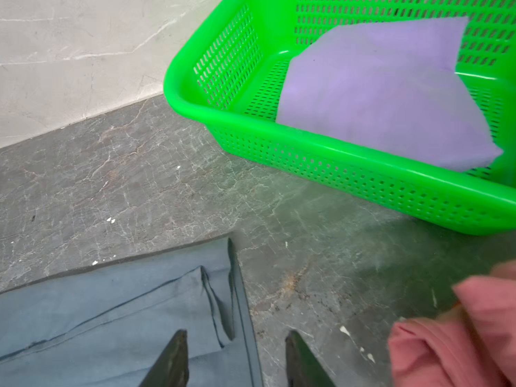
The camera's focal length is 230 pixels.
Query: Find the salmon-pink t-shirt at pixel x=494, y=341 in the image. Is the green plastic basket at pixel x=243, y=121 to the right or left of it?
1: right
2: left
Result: 2
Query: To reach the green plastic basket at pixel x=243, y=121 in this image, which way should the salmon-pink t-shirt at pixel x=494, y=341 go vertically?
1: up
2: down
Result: 1
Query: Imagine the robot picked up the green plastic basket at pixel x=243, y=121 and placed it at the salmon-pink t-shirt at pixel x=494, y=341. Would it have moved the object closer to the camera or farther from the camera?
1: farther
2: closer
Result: 2
